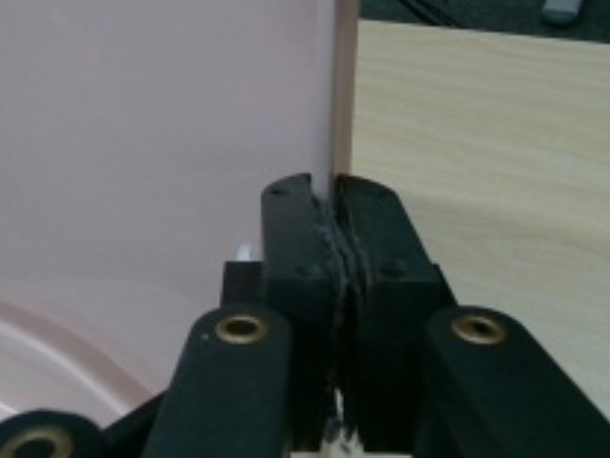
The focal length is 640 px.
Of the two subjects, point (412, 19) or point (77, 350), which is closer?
point (77, 350)

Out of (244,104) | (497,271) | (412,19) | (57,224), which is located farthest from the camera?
(412,19)

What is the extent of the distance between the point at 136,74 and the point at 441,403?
0.121 meters

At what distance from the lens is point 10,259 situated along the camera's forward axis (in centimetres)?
20.2

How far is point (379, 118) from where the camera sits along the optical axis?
41.2 cm

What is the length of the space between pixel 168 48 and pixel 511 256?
0.784 ft

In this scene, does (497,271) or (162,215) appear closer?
(162,215)

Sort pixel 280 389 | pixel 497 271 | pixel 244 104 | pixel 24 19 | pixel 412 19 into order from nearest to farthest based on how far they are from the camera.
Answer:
pixel 280 389
pixel 244 104
pixel 24 19
pixel 497 271
pixel 412 19

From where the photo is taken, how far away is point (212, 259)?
16.5cm

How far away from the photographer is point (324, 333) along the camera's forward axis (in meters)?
0.080

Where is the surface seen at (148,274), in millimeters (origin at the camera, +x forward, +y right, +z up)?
(178, -44, -13)

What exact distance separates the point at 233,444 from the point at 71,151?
14.1 cm

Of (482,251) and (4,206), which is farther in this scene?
(482,251)

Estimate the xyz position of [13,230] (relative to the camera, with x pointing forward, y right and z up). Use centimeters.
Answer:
(19.6, -9.2, 0.0)

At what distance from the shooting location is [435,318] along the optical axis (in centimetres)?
7.5

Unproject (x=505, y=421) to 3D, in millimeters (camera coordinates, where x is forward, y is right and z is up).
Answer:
(60, 18, -17)

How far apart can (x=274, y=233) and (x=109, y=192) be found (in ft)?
0.336

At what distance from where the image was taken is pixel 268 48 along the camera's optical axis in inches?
5.10

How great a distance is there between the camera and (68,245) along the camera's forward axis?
189 mm

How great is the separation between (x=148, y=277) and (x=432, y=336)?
0.121 meters

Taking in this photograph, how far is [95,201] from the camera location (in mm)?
178

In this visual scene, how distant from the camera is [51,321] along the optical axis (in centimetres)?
20.2
